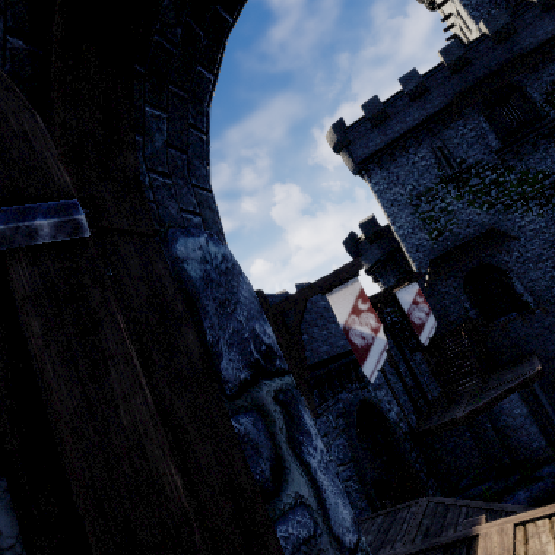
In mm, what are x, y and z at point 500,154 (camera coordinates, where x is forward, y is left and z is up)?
(28986, -14033, 7806)

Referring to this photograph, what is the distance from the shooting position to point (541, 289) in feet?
92.8

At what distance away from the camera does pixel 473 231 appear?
98.6 ft

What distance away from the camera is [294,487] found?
199 cm

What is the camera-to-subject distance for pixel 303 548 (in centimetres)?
184

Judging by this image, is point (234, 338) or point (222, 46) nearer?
point (234, 338)

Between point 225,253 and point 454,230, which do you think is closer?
point 225,253

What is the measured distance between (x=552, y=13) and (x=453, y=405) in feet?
79.7

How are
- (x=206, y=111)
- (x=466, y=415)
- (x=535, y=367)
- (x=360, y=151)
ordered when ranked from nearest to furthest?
(x=206, y=111)
(x=466, y=415)
(x=535, y=367)
(x=360, y=151)

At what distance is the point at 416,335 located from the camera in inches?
935

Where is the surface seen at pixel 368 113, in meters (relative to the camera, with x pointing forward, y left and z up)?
(32.40, -6.44, 11.58)

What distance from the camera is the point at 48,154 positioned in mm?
1385

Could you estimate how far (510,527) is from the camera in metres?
4.14

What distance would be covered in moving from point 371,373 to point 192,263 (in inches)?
455

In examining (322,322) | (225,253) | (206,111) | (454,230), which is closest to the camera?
(225,253)

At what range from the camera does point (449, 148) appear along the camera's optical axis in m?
30.8

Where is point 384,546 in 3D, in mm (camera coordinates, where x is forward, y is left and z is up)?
(10594, -2417, -6010)

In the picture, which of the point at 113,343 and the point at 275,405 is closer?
the point at 113,343

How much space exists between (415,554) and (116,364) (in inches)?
177

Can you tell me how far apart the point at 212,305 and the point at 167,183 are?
65 centimetres

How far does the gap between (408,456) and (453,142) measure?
2093cm

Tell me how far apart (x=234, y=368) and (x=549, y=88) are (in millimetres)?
33469

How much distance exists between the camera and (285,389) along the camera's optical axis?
7.62ft
